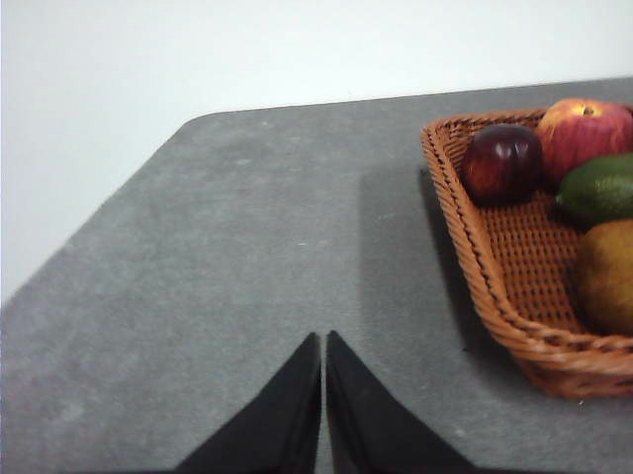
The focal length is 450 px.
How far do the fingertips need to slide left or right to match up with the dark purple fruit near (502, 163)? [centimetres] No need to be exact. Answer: 14 centimetres right.
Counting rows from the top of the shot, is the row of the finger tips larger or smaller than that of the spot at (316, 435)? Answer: Smaller.
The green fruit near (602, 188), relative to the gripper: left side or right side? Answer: Right.
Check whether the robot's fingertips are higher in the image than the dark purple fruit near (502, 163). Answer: No.
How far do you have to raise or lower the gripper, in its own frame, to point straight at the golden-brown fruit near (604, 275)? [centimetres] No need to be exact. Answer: 3 centimetres down.
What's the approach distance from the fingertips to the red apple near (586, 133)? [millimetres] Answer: 239 millimetres.
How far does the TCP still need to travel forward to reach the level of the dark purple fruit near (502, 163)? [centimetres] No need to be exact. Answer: 24 centimetres.
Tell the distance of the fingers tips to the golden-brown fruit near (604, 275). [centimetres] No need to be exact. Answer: 19 centimetres.
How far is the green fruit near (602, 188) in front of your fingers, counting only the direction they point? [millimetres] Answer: 193 millimetres.
